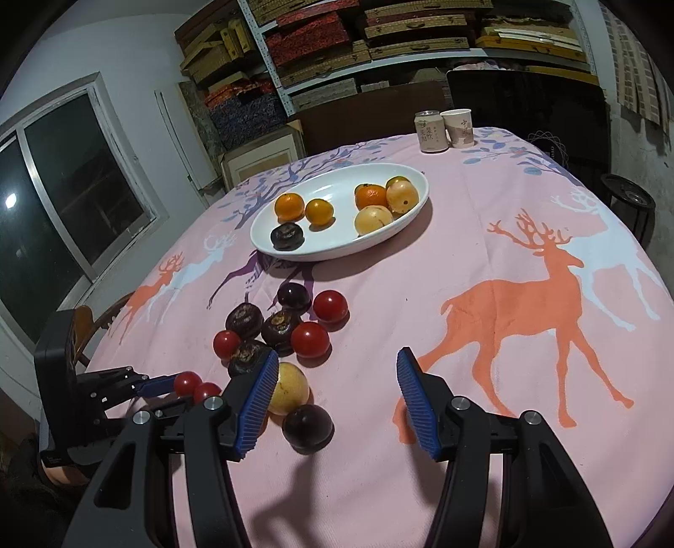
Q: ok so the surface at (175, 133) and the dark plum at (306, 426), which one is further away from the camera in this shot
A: the surface at (175, 133)
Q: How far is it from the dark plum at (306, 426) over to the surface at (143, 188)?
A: approx. 166.3 centimetres
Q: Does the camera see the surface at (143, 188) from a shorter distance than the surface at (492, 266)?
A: no
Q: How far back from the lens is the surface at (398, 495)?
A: approx. 11.1 centimetres
